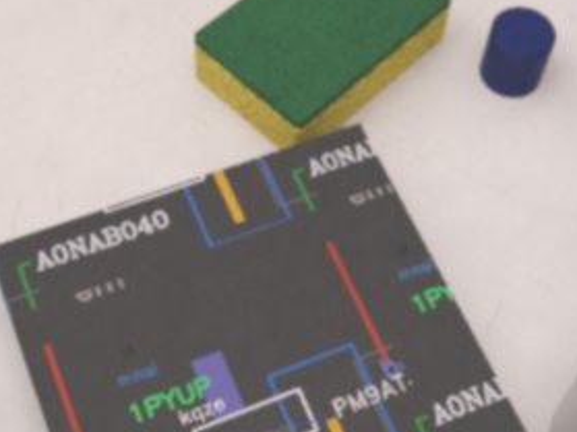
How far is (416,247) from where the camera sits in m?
0.502

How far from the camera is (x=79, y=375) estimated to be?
0.469 meters

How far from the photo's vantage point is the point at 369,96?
1.858 feet

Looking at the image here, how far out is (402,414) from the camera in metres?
0.466

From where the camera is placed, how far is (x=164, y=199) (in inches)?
20.02

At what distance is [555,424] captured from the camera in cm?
48.5
